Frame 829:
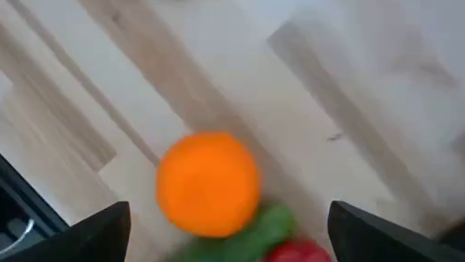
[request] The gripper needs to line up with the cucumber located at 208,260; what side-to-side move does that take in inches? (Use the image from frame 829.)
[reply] left by 0.2
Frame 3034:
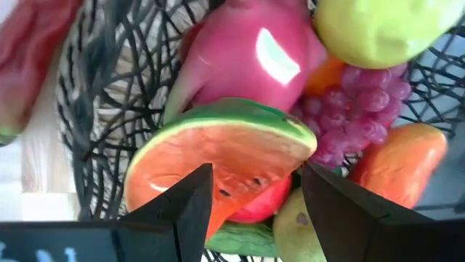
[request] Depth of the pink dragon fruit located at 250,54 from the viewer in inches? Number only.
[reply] 5.3
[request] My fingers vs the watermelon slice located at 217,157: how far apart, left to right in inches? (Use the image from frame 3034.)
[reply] left by 0.7
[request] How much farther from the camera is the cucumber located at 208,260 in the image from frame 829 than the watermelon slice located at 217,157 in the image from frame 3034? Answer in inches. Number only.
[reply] 4.7
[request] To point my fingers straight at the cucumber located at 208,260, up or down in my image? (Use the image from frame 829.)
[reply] down
